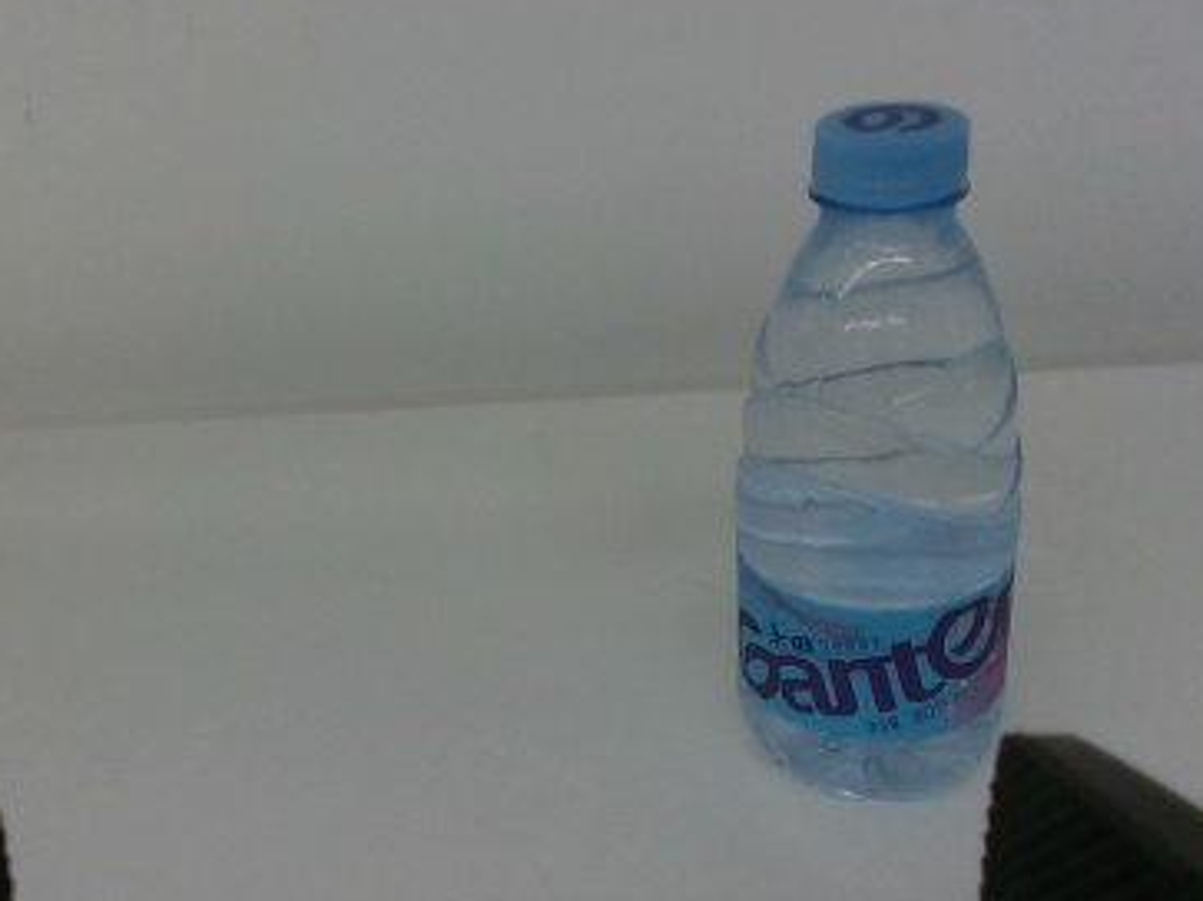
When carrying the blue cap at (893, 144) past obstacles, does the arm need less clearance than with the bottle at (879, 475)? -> Yes.
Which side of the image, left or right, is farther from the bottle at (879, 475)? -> Left.
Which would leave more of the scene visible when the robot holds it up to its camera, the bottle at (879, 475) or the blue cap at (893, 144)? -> The blue cap.
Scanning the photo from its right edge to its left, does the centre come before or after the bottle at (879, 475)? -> After.
